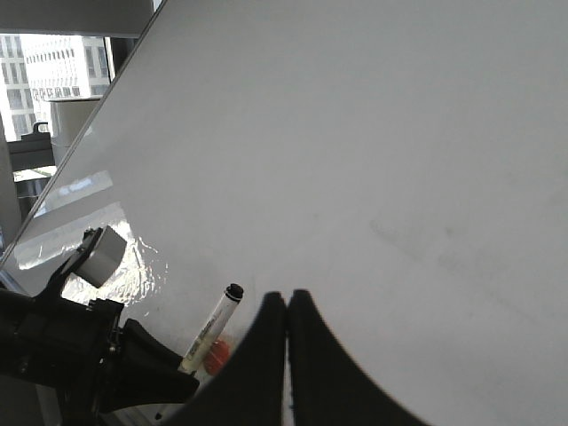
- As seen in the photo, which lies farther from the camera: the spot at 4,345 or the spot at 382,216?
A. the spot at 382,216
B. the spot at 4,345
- A.
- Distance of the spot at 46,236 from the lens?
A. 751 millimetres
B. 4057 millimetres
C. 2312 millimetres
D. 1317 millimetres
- A.
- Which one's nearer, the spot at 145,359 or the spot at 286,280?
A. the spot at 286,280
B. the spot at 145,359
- B.
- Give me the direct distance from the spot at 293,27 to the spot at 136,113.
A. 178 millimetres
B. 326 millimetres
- B.
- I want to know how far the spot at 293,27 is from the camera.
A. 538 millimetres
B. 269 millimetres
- A.
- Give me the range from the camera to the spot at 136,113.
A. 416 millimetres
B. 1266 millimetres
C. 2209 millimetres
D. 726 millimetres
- D.
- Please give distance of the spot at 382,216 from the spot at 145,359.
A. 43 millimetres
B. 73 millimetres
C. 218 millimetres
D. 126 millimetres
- C.
